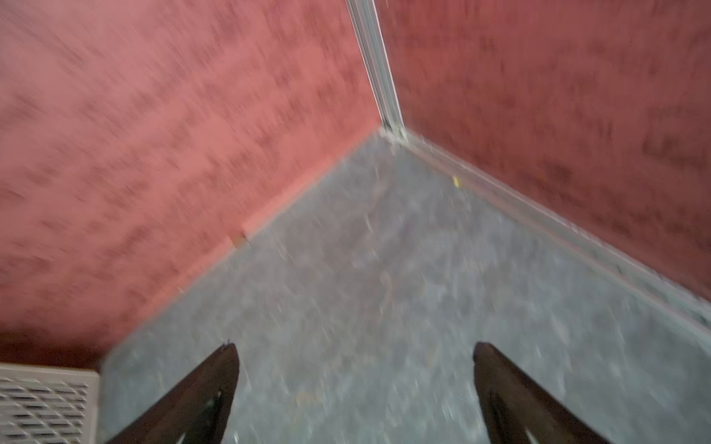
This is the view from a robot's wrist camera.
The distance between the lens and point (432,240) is 35.2 cm.
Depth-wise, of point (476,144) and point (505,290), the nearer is point (505,290).
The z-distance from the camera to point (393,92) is 51.1 cm.
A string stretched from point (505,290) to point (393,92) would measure 39.9 cm.
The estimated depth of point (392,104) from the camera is 52.5 cm.
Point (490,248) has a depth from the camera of 31.9 cm.
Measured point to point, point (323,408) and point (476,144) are 41.3 cm apart.
